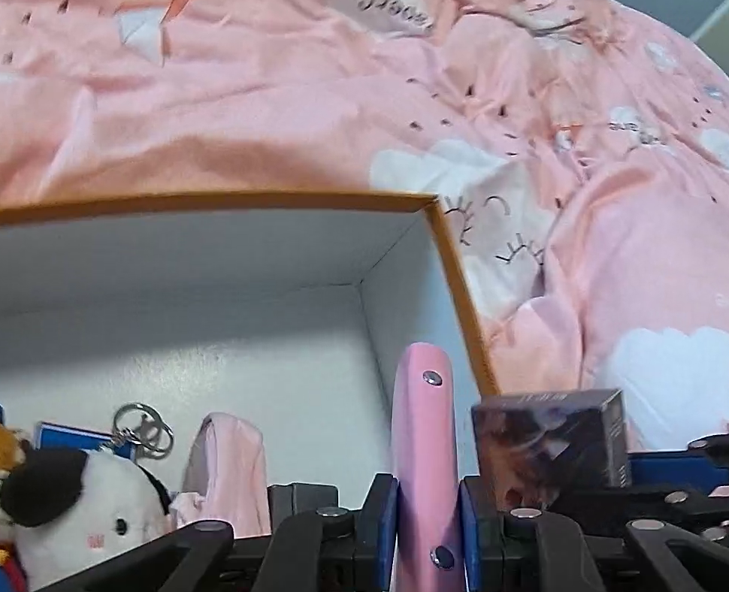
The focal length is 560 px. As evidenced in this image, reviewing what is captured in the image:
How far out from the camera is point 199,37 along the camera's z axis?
0.47 metres

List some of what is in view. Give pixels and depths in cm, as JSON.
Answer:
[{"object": "pink cloud-print bedspread", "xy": [204, 80], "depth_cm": 43.3}, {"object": "flat pink holder", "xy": [426, 455], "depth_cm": 14.4}]

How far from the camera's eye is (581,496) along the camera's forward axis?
17.7cm

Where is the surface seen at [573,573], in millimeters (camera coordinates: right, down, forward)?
(31, 42, 73)

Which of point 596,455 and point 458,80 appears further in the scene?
point 458,80

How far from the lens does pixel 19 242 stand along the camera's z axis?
228 millimetres

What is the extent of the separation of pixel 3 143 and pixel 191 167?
132 millimetres

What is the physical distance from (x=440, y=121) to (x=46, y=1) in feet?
1.35

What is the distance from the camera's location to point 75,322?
30.7 centimetres

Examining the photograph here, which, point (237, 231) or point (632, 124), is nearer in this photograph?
point (237, 231)

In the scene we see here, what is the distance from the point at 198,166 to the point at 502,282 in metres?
0.28

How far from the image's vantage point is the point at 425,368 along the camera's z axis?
6.69 inches

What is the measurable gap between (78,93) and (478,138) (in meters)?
0.35

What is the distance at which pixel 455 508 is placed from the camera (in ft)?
0.43

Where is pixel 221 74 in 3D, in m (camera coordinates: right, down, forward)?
(-0.127, -0.192, 0.446)

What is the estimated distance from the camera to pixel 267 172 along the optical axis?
384 millimetres

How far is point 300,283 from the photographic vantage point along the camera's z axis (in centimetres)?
37.4

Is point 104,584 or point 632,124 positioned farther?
point 632,124
